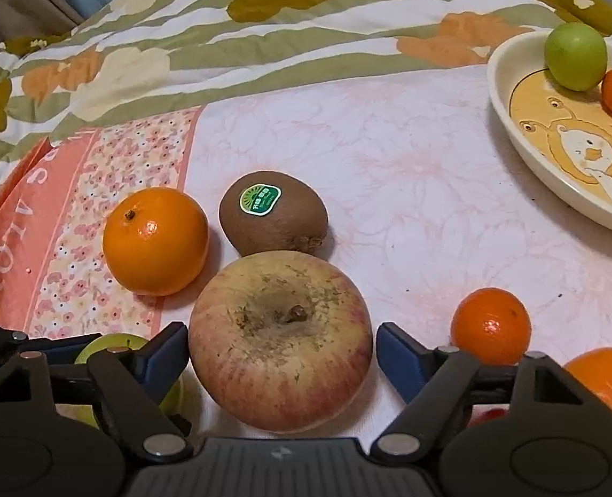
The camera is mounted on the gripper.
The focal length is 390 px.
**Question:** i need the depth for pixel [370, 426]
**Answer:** 0.163 metres

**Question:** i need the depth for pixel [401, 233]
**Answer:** 0.213 metres

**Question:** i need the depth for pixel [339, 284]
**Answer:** 0.133 metres

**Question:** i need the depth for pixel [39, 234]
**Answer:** 0.269 metres

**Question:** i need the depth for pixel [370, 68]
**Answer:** 0.577 metres

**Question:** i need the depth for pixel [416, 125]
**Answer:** 0.253 metres

